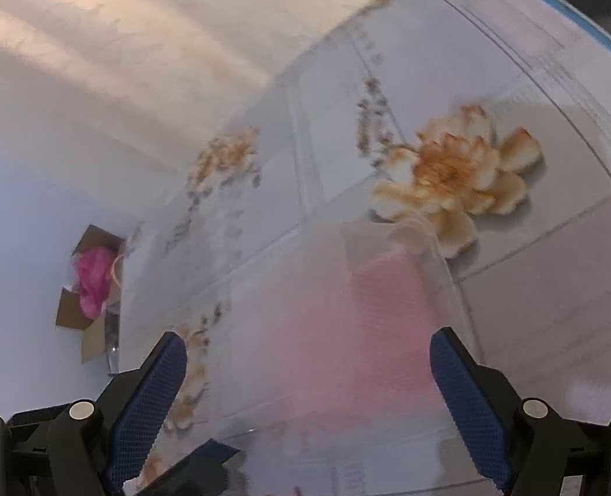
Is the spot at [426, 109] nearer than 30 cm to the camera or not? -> Yep.
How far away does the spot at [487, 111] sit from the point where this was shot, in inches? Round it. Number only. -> 7
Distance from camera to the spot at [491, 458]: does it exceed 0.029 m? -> Yep.
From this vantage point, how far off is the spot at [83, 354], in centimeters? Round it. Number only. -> 132
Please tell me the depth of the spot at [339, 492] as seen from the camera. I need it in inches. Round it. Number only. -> 7
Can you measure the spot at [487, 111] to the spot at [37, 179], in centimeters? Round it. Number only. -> 137
